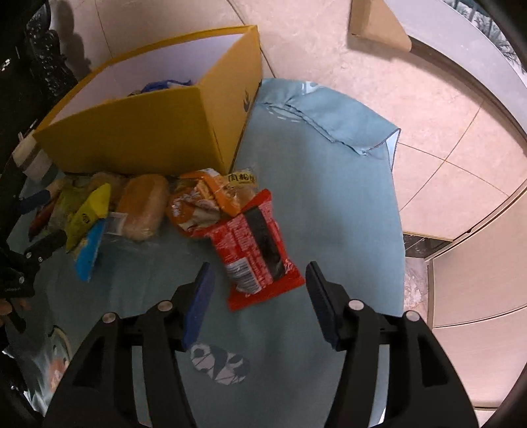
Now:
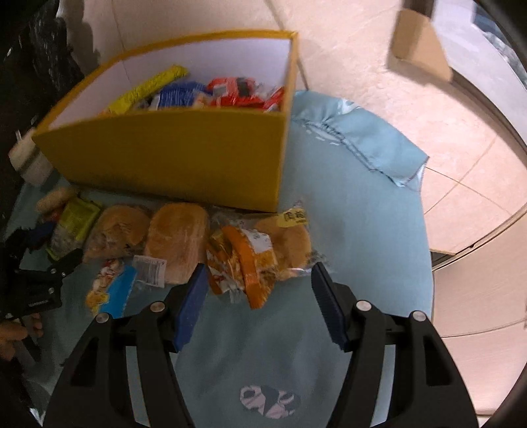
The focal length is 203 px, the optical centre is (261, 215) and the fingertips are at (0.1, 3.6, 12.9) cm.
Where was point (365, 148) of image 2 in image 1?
[325, 122]
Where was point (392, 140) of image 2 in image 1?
[357, 114]
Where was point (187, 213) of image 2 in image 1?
[150, 180]
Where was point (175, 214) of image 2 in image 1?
[140, 182]
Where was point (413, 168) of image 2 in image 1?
[379, 139]
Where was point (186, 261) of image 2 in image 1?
[142, 213]
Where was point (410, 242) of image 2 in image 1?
[373, 207]
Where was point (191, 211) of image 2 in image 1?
[153, 178]
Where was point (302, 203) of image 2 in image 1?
[251, 169]
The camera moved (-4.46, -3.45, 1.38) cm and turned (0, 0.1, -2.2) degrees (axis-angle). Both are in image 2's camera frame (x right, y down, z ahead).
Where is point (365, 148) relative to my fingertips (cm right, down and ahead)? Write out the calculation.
Match in image 1: (325, 122)
Lens distortion: too large to triangulate
Depth ≈ 23.1 cm
Right of the camera ≈ 13.6 cm
Down from the camera ≈ -8.8 cm
Offset = (right, down, depth) - fingertips = (13.6, -8.8, 23.1) - (0.1, 3.6, 12.9) = (13.5, -12.4, 10.2) cm
Between the fingers? no
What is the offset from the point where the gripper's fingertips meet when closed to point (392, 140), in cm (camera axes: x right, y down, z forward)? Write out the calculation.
Match in image 1: (357, 114)
Lens distortion: too large to triangulate
Depth ≈ 23.5 cm
Right of the camera ≈ 19.1 cm
Down from the camera ≈ -10.8 cm
Offset = (right, down, depth) - fingertips = (19.1, -10.8, 23.5) - (0.1, 3.6, 12.9) = (19.0, -14.4, 10.6) cm
Between the fingers? no
